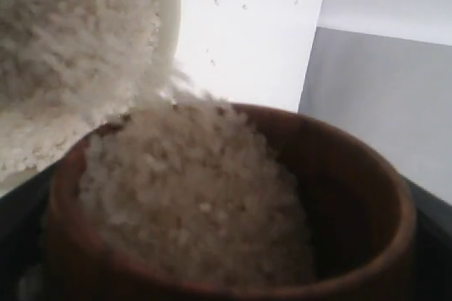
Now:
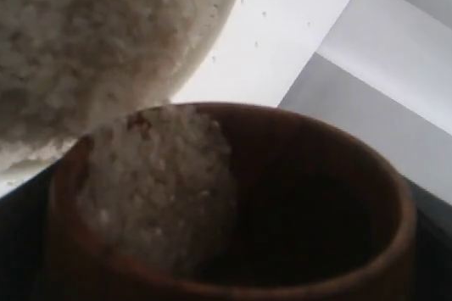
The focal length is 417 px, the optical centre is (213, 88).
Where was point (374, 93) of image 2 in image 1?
[394, 43]
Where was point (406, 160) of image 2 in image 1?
[451, 94]
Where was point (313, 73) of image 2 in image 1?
[330, 48]
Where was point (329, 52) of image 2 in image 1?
[333, 22]
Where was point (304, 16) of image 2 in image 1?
out of view
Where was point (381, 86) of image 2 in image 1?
[392, 32]
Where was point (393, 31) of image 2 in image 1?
out of view
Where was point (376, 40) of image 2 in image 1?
out of view
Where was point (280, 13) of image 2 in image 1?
[261, 1]
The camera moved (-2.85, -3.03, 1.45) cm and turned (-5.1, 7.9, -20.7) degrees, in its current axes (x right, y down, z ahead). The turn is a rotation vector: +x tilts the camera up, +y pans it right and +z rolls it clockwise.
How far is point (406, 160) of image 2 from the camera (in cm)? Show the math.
Match in image 1: (451, 94)
Lens distortion: small
Without the rotation = (451, 94) rotated by (5.1, -7.9, 20.7) degrees = (370, 127)
Parallax in x = 370 - 406 = -36 px
Pixels from centre = 370 - 213 = 157 px
Depth = (focal length * move right - pixels from centre * move ahead) / parallax = (417 * (-2.85) - 157 * 1.45) / (-36) = (-1188.45 - 227.65) / (-36) = -1416.1 / (-36) = 39.3 cm
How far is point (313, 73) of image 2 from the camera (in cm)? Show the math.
Match in image 1: (330, 48)
Lens distortion: small
Without the rotation = (330, 48) rotated by (5.1, -7.9, 20.7) degrees = (285, 46)
Parallax in x = 285 - 313 = -28 px
Pixels from centre = 285 - 213 = 72 px
Depth = (focal length * move right - pixels from centre * move ahead) / parallax = (417 * (-2.85) - 72 * 1.45) / (-28) = (-1188.45 - 104.4) / (-28) = -1292.85 / (-28) = 46.2 cm
